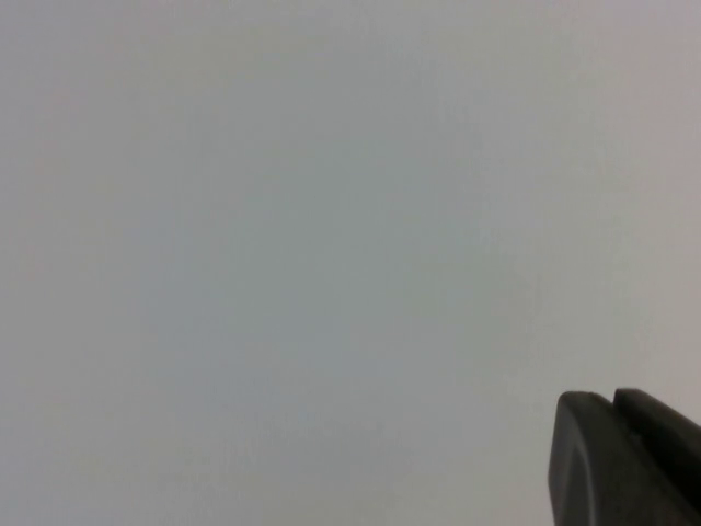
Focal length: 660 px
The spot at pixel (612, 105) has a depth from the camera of 44.3 centimeters.
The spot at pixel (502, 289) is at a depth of 46.0 centimeters.
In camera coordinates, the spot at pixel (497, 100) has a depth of 43.9 centimeters.
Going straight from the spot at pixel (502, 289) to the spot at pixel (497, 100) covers 12.8 centimeters.
